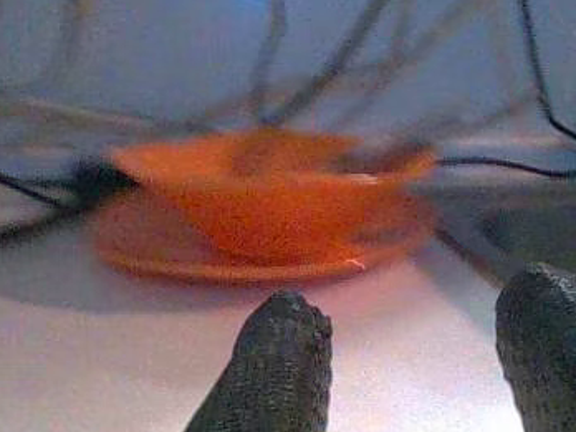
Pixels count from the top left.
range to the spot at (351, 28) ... 60 centimeters.
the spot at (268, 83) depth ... 60 centimeters.
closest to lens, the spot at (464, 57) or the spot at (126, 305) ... The spot at (126, 305).
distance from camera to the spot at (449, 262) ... 42 centimeters.
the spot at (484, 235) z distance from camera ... 52 centimeters.
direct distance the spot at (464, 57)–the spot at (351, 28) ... 11 centimeters.
